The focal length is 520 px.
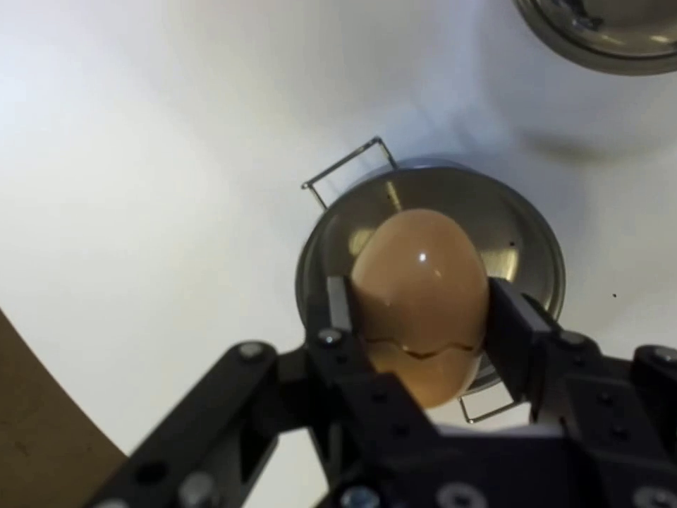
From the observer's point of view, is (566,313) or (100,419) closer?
(566,313)

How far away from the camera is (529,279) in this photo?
201 mm

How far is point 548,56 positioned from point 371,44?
0.068m

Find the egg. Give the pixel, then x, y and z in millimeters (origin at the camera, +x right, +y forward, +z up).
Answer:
(422, 276), at (25, 155, -7)

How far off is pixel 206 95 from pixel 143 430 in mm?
204

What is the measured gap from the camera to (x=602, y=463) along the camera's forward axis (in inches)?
3.21

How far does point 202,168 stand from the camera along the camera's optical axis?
23.5cm

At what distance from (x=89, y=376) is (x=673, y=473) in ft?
0.956

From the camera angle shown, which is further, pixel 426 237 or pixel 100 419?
pixel 100 419

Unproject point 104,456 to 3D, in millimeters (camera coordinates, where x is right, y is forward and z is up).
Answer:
(-648, 1411, -563)

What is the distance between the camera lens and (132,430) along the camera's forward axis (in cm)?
30.8

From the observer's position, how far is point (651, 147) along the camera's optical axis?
0.702 ft

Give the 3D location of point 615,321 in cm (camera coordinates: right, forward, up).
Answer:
(12.9, 24.7, -3.2)

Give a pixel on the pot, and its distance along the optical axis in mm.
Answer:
(521, 243), 196 mm

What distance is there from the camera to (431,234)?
0.528ft

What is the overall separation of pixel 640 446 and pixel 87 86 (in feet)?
0.774

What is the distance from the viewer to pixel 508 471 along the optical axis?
0.293 feet

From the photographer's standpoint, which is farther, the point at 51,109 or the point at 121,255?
the point at 121,255

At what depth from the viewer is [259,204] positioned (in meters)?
0.241
